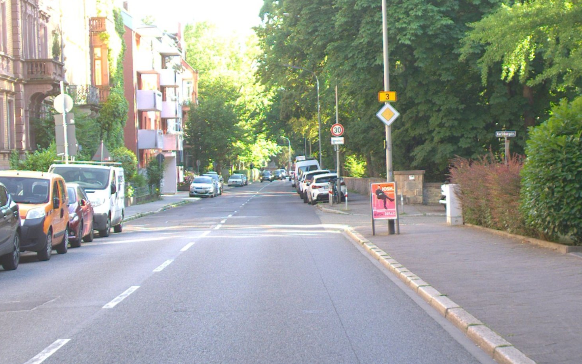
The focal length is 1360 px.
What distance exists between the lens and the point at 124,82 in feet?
249

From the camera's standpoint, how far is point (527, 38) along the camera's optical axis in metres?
44.9

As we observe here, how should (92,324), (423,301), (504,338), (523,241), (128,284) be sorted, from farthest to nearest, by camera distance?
(523,241), (128,284), (423,301), (92,324), (504,338)

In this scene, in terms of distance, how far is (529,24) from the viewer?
4189cm

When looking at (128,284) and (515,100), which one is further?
(515,100)

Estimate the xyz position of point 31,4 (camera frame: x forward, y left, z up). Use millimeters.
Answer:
(53369, 10214, 6917)

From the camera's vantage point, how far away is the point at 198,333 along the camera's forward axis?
12.9 metres

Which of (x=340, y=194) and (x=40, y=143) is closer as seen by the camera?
(x=40, y=143)

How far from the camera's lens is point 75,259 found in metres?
25.9

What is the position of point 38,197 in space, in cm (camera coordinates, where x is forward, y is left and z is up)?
(2843, 528, -31)

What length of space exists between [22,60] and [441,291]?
37388 millimetres

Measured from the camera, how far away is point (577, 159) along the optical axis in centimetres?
2274

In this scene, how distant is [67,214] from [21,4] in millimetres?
27527

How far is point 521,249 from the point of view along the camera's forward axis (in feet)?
79.4

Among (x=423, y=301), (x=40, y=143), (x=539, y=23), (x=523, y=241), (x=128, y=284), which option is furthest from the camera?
(x=40, y=143)

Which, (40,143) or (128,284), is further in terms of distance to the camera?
(40,143)

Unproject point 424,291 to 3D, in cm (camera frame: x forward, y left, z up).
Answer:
(1791, -177, -144)

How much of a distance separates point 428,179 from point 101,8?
26322 mm

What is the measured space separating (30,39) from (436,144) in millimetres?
17730

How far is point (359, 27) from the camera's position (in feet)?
193

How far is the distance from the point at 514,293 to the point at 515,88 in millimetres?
40742

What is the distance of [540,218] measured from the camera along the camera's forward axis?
24.4 meters

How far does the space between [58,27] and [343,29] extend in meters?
12.9
